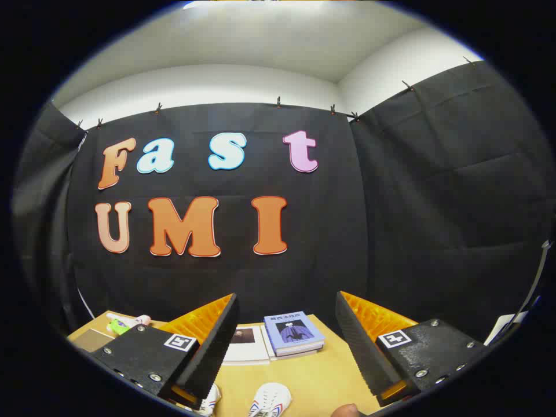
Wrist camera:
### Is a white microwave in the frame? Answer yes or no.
no

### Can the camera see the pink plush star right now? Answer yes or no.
no

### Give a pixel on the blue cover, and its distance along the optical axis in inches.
(293, 333), 18.1 inches

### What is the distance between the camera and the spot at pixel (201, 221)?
Around 31.7 inches.

